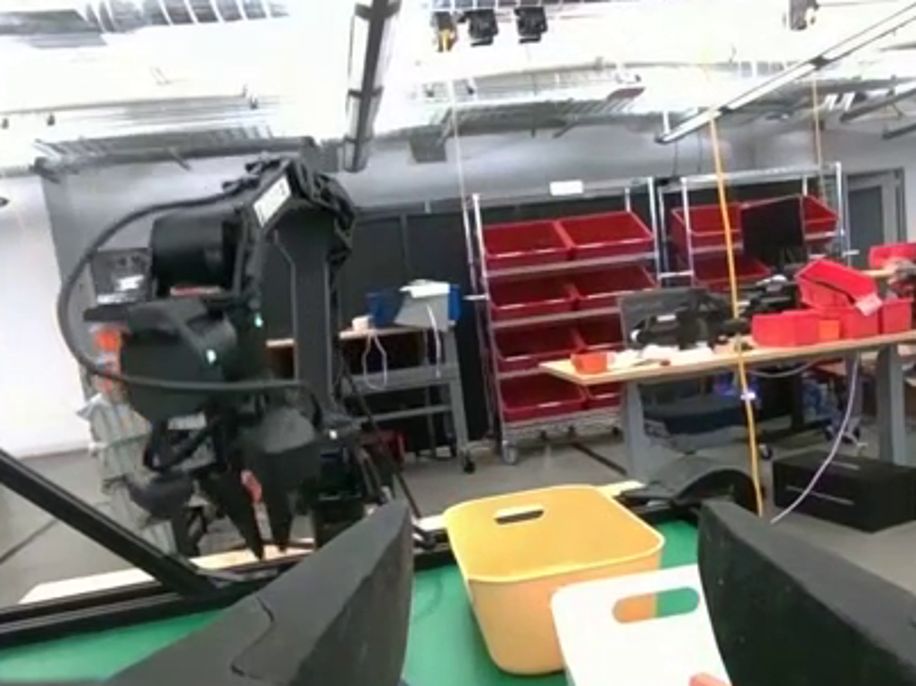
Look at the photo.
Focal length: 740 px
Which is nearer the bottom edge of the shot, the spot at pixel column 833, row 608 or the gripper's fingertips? the spot at pixel column 833, row 608
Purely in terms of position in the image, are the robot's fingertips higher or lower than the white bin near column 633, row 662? higher
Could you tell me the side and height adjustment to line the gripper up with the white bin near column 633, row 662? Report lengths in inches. right: 3.0, then down: 9.1
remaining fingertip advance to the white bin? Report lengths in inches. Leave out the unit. 9.9
